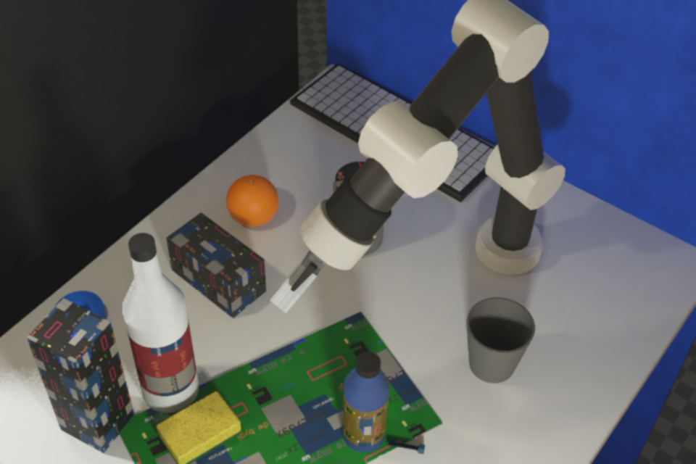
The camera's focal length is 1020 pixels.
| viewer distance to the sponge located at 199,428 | 1.31 m |
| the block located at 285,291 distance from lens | 1.19 m |
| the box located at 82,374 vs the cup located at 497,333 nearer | the box |
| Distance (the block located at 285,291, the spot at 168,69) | 0.57 m |
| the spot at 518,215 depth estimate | 1.45 m |
